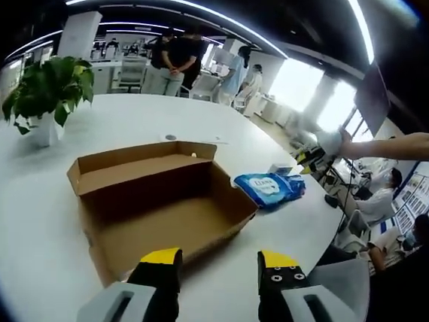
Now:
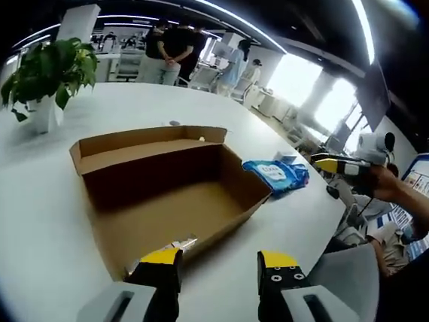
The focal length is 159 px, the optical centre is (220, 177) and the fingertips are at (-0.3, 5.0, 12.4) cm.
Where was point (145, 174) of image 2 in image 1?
[138, 192]
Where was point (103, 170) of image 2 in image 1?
[99, 190]
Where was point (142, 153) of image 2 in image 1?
[136, 172]
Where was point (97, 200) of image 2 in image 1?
[93, 217]
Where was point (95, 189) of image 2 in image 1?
[91, 208]
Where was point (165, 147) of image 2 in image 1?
[158, 164]
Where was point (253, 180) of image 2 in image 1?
[240, 197]
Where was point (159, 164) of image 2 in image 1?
[152, 182]
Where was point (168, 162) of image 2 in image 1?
[161, 180]
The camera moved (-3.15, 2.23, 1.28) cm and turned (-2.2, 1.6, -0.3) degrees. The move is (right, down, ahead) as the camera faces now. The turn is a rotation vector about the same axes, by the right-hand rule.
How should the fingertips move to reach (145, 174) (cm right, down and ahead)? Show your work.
Same point in image 1: (138, 192)
Lens distortion: too large to triangulate
Depth by eye: about 24.6 cm
Right of the camera: about -12.5 cm
Down from the camera: about -0.5 cm
From the fingertips = (right, down, depth) - fingertips = (-12.5, -0.5, 24.6) - (-0.3, 5.0, 12.4) = (-12.2, -5.5, 12.2) cm
Between the fingers? no
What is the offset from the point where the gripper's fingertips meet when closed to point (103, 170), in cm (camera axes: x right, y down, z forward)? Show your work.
Same point in image 1: (99, 190)
Lens distortion: too large to triangulate
Depth by eye: about 17.8 cm
Right of the camera: about -16.3 cm
Down from the camera: about -1.0 cm
From the fingertips = (right, down, depth) - fingertips = (-16.3, -1.0, 17.8) - (-0.3, 5.0, 12.4) = (-16.0, -6.0, 5.4) cm
Between the fingers? no
